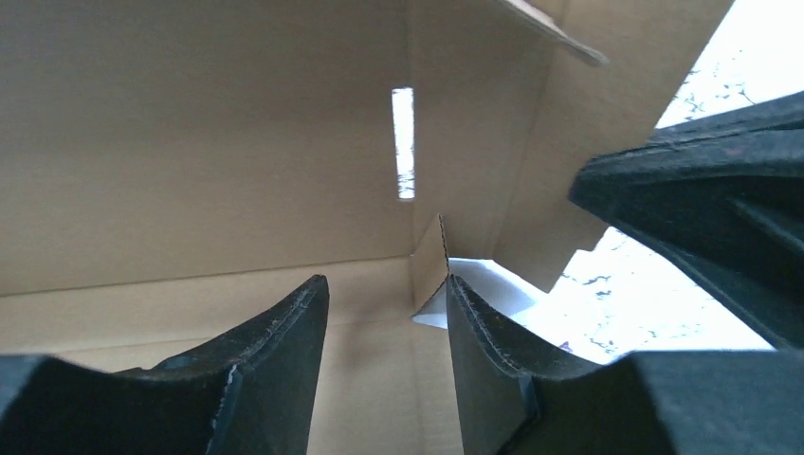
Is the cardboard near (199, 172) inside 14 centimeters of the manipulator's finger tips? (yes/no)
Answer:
Yes
